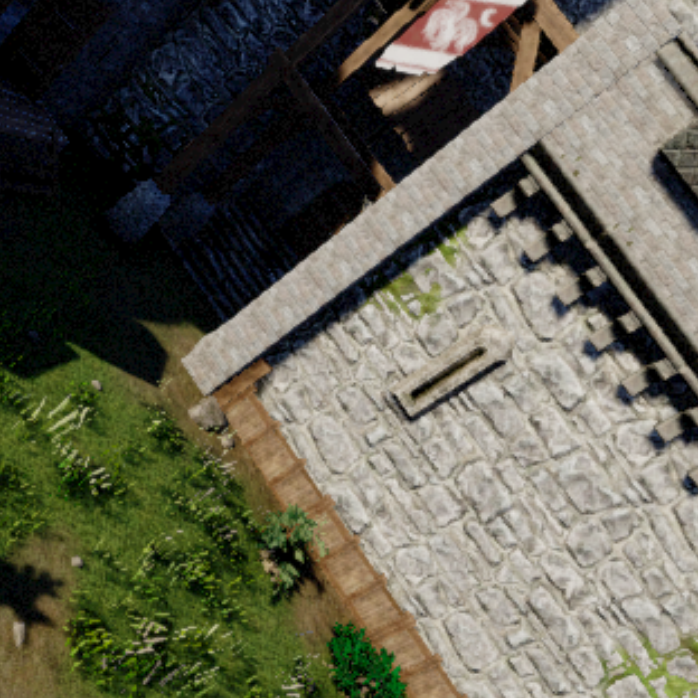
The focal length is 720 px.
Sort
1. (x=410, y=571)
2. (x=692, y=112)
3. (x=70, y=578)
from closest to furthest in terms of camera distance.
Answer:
(x=70, y=578), (x=692, y=112), (x=410, y=571)

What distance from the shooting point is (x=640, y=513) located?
14.1m

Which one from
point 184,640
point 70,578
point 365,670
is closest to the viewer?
point 70,578

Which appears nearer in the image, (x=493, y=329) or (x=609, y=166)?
(x=609, y=166)

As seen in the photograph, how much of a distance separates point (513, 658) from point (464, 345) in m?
6.55

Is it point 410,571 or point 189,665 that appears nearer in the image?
point 189,665

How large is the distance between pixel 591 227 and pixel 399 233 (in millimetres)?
3337

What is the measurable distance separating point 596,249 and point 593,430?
3.36m

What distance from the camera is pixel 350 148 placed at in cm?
1519

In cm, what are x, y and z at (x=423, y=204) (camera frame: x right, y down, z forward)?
(129, -265, 1394)

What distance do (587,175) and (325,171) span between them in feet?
30.3

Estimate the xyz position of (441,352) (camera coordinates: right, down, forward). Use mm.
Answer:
(1738, 122, 14642)

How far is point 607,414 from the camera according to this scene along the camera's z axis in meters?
14.0

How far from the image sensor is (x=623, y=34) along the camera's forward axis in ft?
42.3

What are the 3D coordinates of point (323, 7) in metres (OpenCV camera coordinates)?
(-0.74, -7.97, 17.50)

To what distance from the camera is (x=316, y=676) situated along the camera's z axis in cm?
1301

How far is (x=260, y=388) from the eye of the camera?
15.7 m

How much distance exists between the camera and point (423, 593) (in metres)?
15.3

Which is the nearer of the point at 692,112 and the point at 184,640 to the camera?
the point at 184,640

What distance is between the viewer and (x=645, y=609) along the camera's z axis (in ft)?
46.7

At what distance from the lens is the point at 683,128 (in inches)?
491

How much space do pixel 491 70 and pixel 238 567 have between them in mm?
14245

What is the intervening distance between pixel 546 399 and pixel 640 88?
18.1 feet
